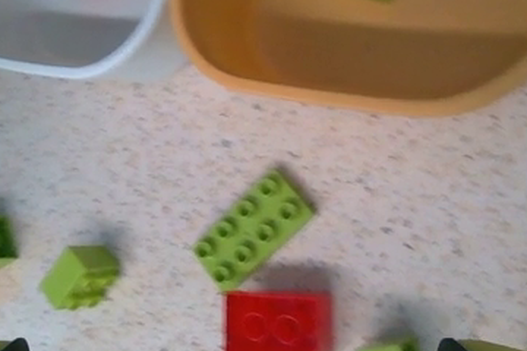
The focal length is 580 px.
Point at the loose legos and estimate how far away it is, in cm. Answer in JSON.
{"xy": [277, 328], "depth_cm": 26.5}
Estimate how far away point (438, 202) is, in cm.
25.8
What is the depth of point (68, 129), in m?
0.370
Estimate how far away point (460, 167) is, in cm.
25.5
